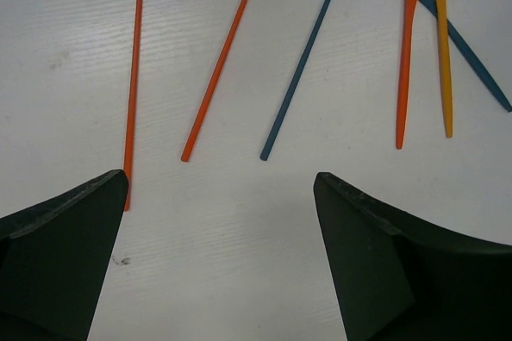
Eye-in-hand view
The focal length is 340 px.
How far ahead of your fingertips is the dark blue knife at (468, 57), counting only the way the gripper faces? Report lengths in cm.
17.6 cm.

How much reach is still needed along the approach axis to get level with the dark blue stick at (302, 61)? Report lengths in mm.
164 mm.

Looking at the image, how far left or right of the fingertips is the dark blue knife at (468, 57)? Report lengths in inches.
Right 8.8 in.

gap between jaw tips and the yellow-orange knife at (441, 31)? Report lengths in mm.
276 mm.

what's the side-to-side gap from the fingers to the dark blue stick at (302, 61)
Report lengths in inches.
Right 2.6 in.

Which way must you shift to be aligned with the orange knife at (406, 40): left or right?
Right.

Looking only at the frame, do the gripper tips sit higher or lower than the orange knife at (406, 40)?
Lower.

